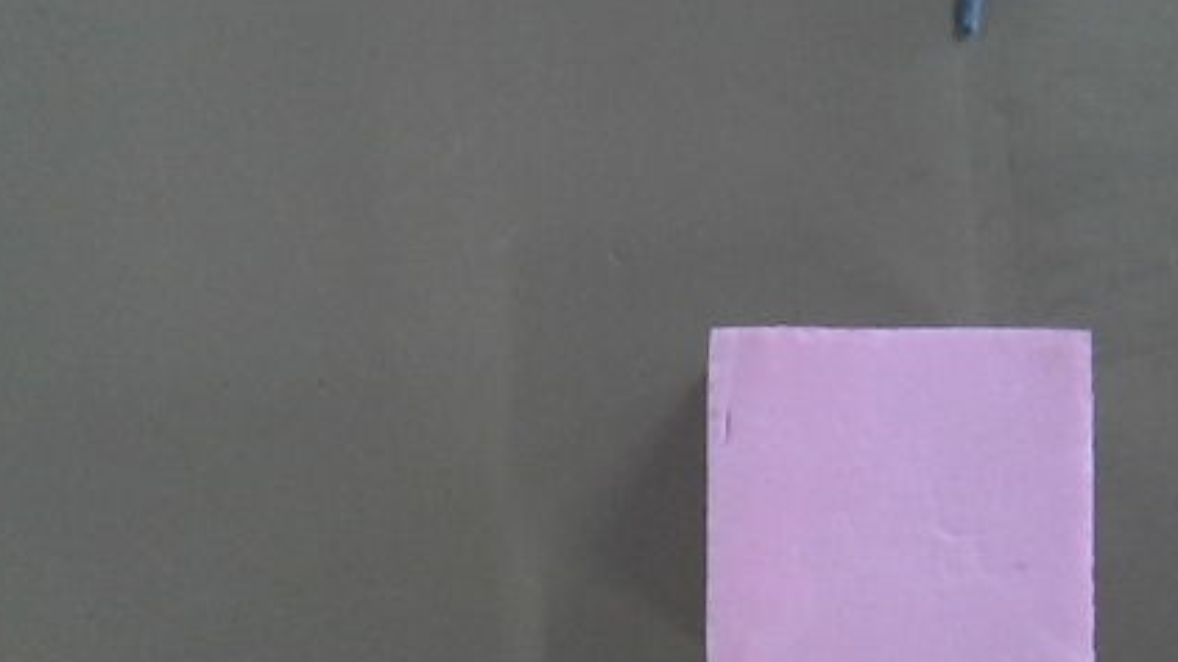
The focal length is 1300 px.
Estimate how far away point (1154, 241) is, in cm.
26.8
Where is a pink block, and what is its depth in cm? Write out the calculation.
Location: (900, 534)
Endpoints: (711, 510), (1093, 514)
Span in the image = √((1093 - 711)² + (514 - 510)²) = 382 px
Real span ≈ 6.1 cm
Distance = focal length × real span / span in the image = 1300 × 6.1 / 382 = 20.8 cm
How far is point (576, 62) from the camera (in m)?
0.275
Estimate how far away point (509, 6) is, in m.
0.277
